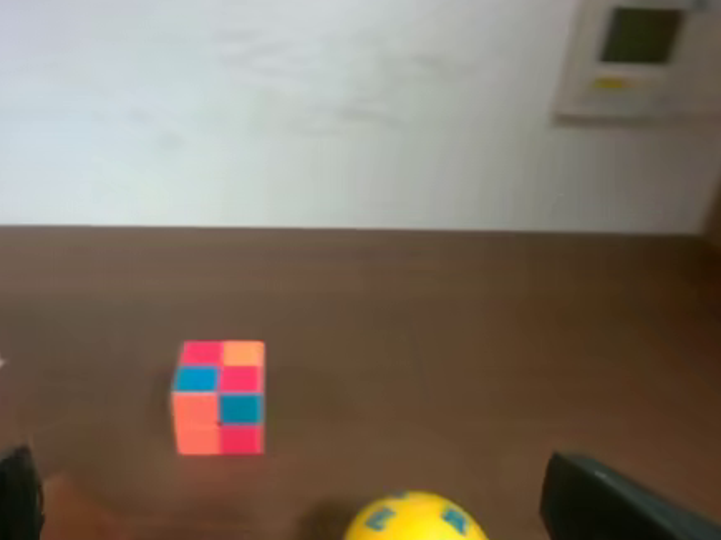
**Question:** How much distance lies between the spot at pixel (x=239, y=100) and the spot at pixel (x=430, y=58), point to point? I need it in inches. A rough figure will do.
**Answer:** 8 in.

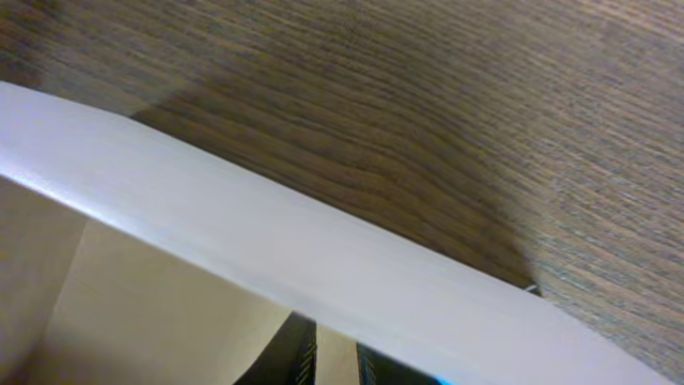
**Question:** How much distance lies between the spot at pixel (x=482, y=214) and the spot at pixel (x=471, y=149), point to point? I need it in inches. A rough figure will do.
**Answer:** 1 in.

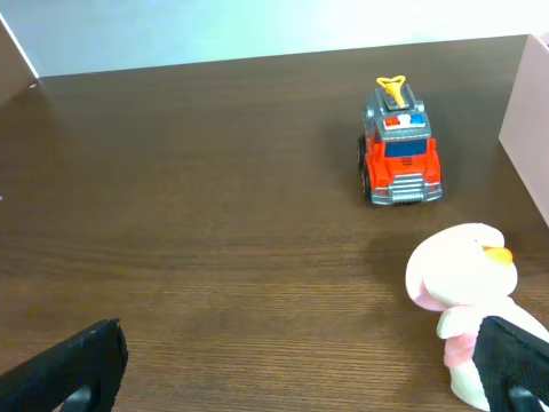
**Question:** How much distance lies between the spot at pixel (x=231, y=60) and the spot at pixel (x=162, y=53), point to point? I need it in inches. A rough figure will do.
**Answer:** 5 in.

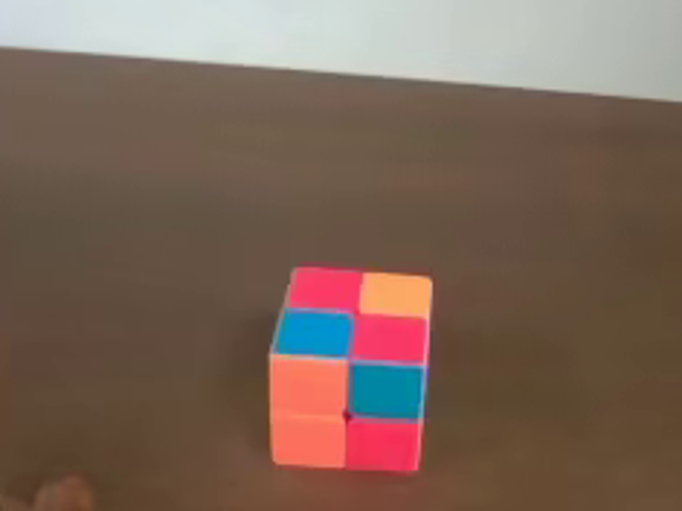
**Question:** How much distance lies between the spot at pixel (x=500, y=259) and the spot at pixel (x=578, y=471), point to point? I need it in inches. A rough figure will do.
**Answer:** 5 in.

